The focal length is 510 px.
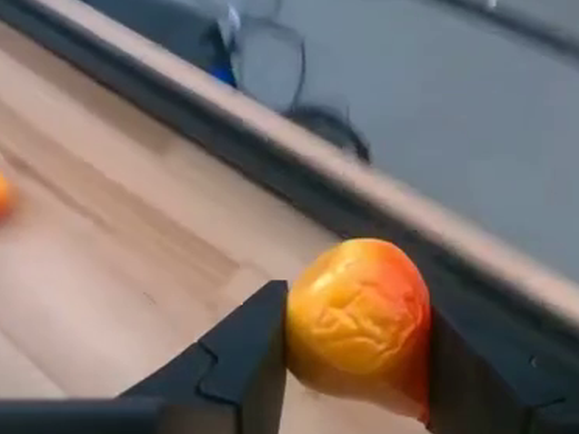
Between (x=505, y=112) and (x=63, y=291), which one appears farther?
(x=505, y=112)

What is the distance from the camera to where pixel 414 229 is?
0.224 m

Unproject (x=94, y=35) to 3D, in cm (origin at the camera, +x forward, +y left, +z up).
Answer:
(30.6, 11.6, 10.9)

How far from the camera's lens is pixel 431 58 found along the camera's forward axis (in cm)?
137.3

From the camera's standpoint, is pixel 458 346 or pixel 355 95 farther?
pixel 355 95

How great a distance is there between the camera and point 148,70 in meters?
0.289

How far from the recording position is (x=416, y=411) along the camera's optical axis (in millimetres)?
95

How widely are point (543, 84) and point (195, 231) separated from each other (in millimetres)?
1311

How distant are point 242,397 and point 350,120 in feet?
4.271

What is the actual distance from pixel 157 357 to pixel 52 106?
0.561 ft

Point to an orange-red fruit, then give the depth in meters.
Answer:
(358, 318), 0.088 meters

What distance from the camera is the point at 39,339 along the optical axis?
24.4cm

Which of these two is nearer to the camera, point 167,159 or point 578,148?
point 167,159

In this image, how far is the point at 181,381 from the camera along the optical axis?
6.4cm

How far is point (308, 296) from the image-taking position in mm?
93

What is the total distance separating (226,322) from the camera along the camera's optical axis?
83 millimetres

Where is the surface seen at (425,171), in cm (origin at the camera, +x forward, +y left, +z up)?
(123.5, -33.8, 11.1)

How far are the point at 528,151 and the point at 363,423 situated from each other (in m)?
1.186
